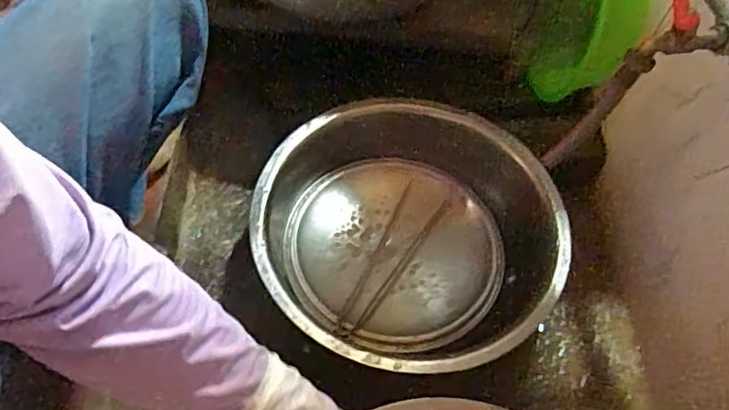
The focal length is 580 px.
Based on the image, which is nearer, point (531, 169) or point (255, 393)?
point (255, 393)

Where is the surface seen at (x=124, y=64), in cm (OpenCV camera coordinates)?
(-19.3, -11.3, 45.8)

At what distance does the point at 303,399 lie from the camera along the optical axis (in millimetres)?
453

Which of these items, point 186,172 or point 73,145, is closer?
point 73,145

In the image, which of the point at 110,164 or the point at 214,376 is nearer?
the point at 214,376

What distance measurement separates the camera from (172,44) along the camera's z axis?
0.469m

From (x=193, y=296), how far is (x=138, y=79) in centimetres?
18.6

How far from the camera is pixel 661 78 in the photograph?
2.389 ft

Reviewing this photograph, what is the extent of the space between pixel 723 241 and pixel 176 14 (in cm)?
64.6

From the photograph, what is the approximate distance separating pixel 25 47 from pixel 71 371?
0.246 meters

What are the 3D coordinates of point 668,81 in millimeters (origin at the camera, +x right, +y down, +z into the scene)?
(374, -153, 725)

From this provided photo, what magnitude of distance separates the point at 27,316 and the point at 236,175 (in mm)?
587

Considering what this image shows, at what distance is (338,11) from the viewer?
77.3 cm

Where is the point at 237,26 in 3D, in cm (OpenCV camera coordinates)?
(-18.1, -25.5, 81.7)

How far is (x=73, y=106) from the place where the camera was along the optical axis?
0.450 m

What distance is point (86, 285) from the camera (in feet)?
1.175

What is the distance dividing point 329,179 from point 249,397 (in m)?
0.499

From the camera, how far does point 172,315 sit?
1.319 ft

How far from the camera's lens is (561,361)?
80.5 centimetres

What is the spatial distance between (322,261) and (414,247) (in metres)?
0.141

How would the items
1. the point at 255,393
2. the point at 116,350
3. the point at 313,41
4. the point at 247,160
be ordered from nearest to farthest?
the point at 116,350 < the point at 255,393 < the point at 313,41 < the point at 247,160

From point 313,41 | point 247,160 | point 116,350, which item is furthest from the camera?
point 247,160

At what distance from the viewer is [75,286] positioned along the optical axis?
0.353 meters
